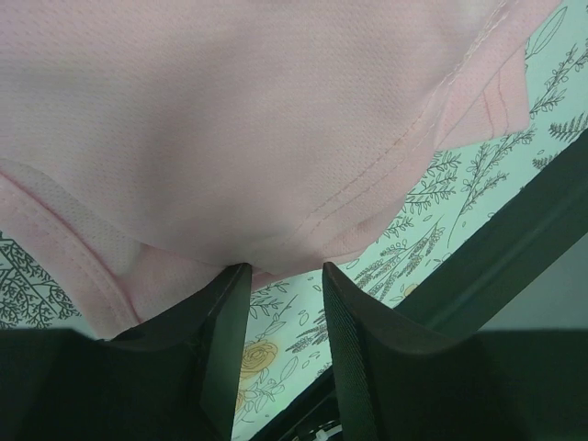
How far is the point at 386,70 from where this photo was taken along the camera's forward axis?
9.3cm

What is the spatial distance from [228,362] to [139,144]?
64mm

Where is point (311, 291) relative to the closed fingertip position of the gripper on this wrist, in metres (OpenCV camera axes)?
(0.014, 0.016, 0.032)

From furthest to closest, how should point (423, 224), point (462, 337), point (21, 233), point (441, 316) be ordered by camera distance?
point (462, 337) → point (441, 316) → point (423, 224) → point (21, 233)

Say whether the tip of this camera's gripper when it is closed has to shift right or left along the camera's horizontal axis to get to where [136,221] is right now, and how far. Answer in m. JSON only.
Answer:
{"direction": "left", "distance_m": 0.042}

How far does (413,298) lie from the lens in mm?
229

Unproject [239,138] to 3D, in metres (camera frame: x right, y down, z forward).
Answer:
(-0.013, -0.023, 0.098)

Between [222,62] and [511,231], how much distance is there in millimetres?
229

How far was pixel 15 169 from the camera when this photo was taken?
3.59 inches

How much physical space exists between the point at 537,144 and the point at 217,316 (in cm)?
20.0

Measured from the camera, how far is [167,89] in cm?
8.2

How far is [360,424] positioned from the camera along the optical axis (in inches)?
2.94

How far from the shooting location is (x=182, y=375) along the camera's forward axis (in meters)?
0.059

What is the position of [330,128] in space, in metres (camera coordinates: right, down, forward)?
(0.013, -0.028, 0.105)

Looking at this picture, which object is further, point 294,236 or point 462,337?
point 462,337

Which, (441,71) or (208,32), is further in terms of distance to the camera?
(441,71)

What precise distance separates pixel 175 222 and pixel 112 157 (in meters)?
0.027

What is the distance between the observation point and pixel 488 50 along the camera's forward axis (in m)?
0.106

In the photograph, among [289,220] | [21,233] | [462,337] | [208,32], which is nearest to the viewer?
[208,32]

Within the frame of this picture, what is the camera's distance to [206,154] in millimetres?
97

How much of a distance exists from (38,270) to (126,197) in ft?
0.157

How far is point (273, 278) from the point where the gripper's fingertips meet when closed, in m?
0.007

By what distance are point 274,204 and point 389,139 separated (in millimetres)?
41

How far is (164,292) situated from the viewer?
126 millimetres

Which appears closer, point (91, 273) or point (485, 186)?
point (91, 273)

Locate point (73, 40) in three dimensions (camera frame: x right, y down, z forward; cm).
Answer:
(-4.2, -3.6, 7.1)

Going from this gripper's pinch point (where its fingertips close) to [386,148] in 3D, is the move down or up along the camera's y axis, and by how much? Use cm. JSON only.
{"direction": "up", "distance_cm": 4.1}
